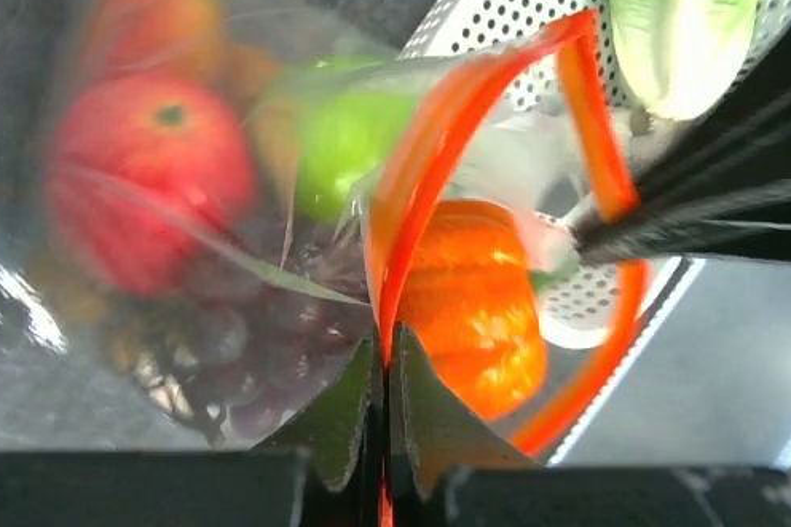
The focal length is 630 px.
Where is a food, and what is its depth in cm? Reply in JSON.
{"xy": [147, 163], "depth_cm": 29.2}
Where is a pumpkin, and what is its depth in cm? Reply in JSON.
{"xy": [469, 294], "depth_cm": 20.2}
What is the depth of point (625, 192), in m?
0.183
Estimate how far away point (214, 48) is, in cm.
32.2
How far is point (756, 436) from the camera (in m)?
0.716
